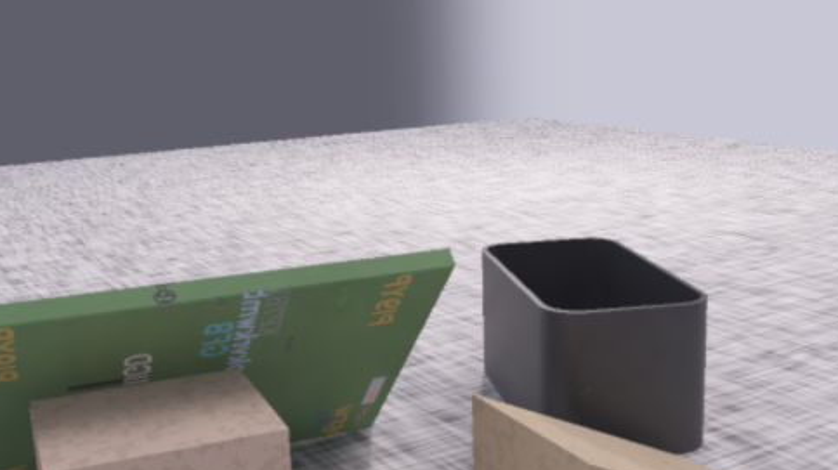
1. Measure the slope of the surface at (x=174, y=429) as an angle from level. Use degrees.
0
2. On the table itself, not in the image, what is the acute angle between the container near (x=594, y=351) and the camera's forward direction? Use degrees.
9
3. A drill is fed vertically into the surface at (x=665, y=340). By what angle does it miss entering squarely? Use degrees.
90
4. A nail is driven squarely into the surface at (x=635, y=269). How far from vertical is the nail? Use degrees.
90
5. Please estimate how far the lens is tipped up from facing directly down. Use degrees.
78
